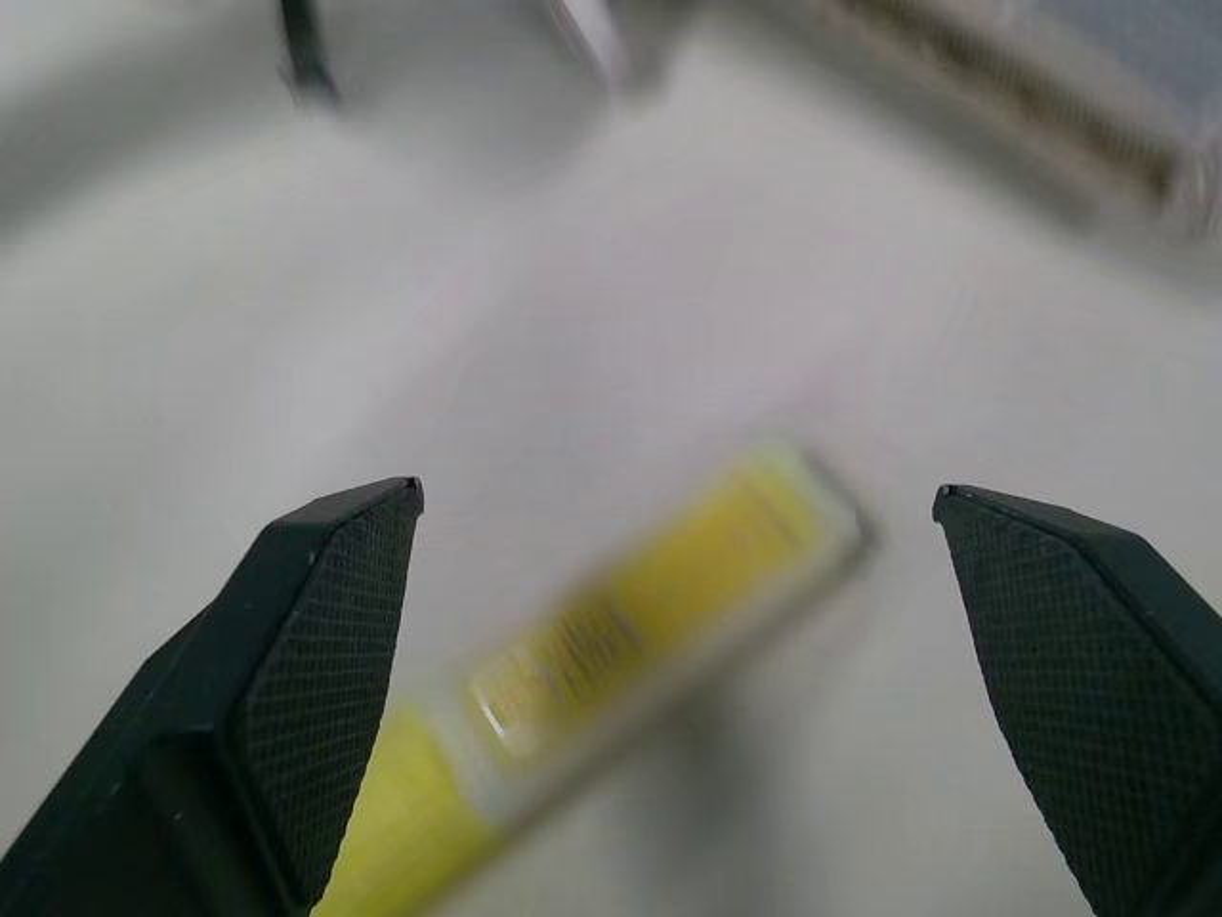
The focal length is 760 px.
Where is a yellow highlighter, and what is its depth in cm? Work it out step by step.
Pixel: (468, 759)
Edge pixels: (522, 634), (612, 745)
Apparent span = sqrt((612 - 522)**2 + (745 - 634)**2) = 143 px
Actual span ~ 2.4 cm
Depth = focal length * actual span / apparent span = 760 * 2.4 / 143 = 12.8 cm
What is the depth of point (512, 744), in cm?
12.5
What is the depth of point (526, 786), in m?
0.121
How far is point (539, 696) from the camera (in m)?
0.129
